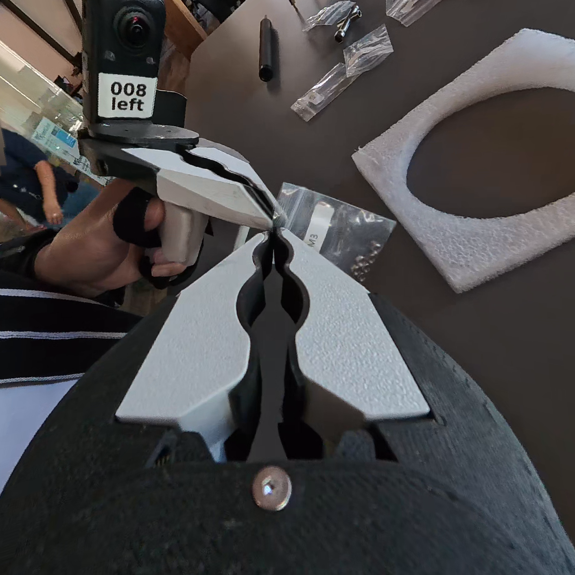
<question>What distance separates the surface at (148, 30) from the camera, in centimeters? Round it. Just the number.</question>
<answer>19</answer>
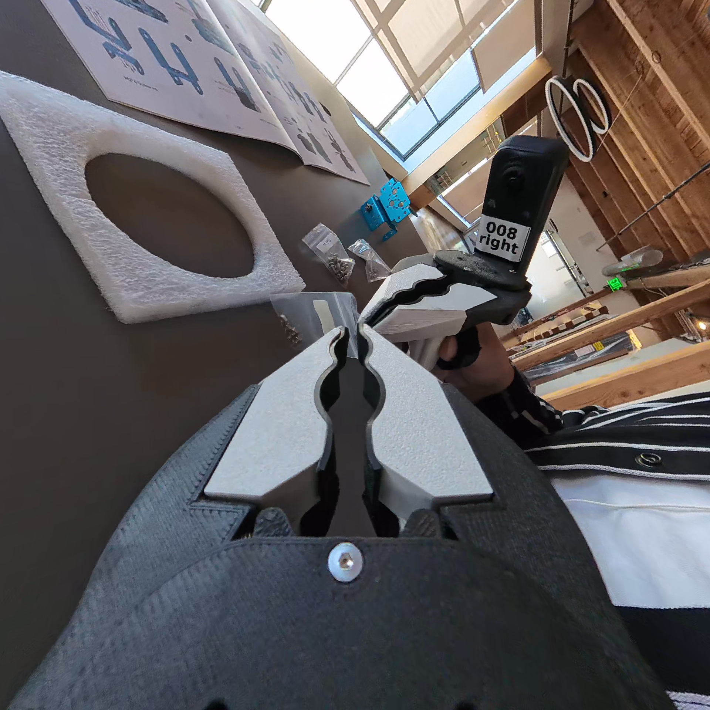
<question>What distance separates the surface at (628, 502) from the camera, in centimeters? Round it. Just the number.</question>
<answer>18</answer>
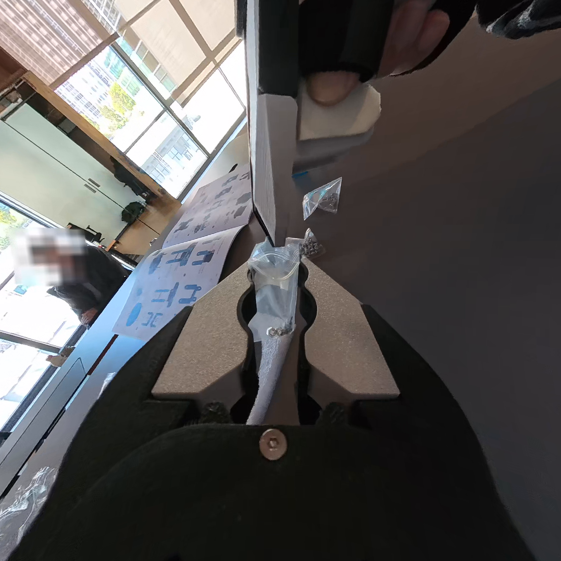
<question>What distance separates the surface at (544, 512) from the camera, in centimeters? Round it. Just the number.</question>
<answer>10</answer>
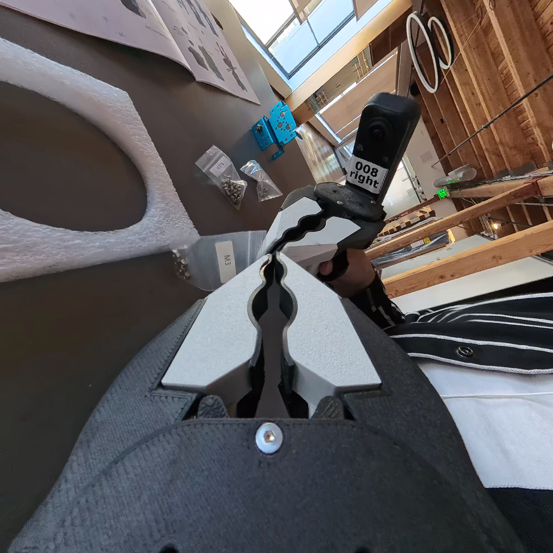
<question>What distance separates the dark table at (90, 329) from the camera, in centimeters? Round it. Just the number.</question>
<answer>11</answer>
